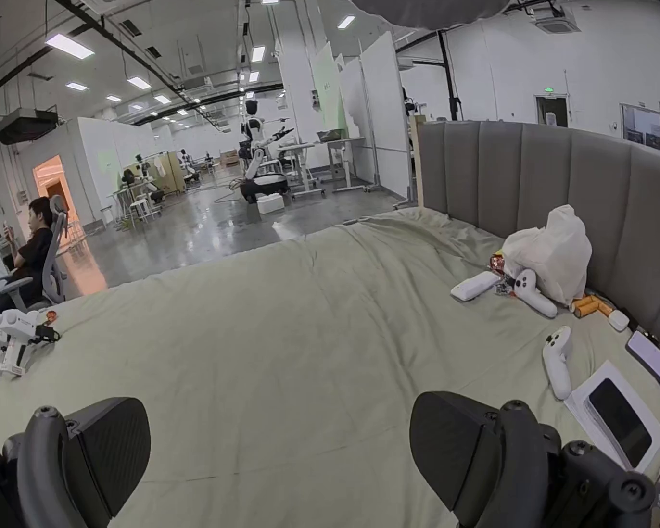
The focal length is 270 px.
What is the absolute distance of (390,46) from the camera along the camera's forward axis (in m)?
2.02

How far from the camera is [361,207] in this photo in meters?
2.96

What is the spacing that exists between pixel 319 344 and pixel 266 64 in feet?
24.93

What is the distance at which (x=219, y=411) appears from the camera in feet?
1.20

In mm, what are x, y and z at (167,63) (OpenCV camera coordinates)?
(-3948, -5322, 4951)

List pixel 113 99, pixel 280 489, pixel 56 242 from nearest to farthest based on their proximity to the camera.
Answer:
pixel 280 489
pixel 56 242
pixel 113 99

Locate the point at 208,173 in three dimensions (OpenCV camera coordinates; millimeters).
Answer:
(-2887, -2226, 5947)

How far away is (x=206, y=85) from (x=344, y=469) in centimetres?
807.9

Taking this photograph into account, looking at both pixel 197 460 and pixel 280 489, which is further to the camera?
pixel 197 460

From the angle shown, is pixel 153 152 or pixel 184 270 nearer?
pixel 184 270

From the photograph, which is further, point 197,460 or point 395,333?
point 395,333

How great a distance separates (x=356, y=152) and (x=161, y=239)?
10.273 feet

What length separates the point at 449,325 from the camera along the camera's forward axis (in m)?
0.49

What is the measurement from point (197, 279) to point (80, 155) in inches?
261.95

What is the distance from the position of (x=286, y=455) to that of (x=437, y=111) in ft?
29.05

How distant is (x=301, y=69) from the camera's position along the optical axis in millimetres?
4824

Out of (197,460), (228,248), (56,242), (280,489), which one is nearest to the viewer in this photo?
(280,489)

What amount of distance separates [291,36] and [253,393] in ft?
21.54

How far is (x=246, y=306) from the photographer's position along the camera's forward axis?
0.64 metres

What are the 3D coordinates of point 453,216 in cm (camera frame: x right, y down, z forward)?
(46.3, -17.3, 95.1)

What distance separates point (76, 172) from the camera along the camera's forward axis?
4203 mm

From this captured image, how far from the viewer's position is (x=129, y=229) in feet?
13.73

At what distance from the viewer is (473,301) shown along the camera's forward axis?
21.20 inches
